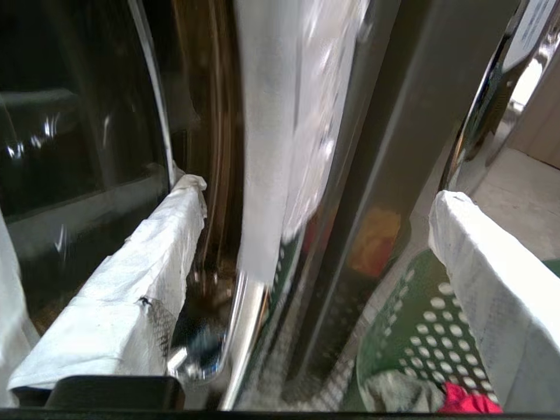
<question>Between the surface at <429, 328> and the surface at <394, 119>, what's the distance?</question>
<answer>0.360 m.</answer>
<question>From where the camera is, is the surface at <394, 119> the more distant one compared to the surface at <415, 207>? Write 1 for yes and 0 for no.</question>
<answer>0</answer>
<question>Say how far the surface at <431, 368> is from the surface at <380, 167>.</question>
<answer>0.393 m.</answer>
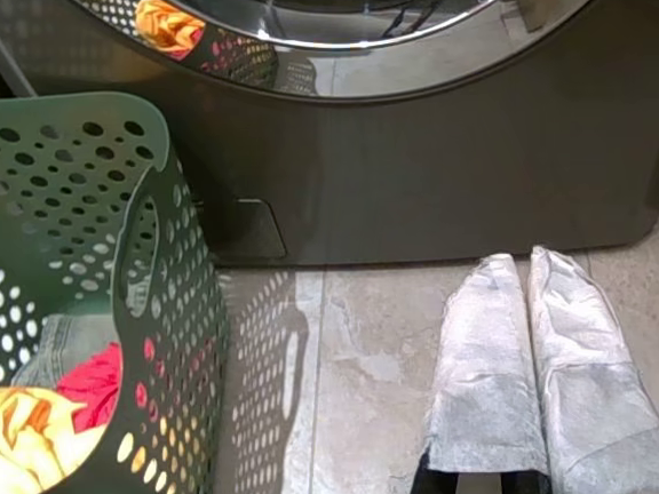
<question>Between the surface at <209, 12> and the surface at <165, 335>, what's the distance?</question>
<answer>0.268 m.</answer>
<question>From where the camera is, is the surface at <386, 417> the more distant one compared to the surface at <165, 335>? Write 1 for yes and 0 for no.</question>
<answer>1</answer>
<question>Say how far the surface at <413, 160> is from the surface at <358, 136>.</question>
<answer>0.064 m.</answer>
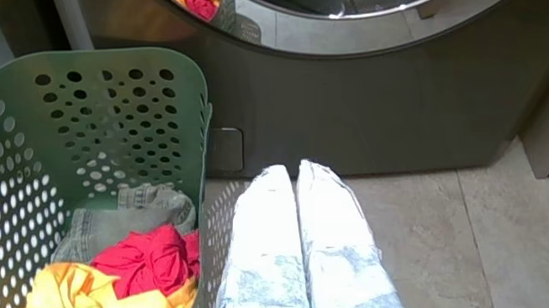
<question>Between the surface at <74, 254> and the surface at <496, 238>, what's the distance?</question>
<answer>0.667 m.</answer>
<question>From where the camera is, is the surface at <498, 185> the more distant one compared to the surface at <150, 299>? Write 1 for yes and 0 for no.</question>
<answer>1</answer>
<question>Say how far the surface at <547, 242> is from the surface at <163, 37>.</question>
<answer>0.683 m.</answer>
